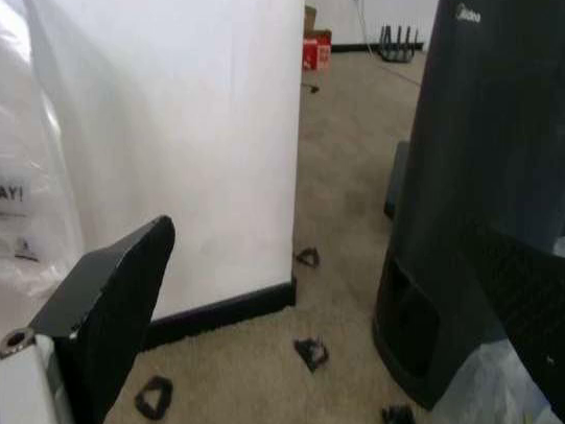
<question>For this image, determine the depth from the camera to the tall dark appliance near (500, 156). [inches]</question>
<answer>17.6 in</answer>
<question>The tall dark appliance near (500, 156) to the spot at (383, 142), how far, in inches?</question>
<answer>45.4 in</answer>
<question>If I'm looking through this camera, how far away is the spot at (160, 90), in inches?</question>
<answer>19.9 in</answer>
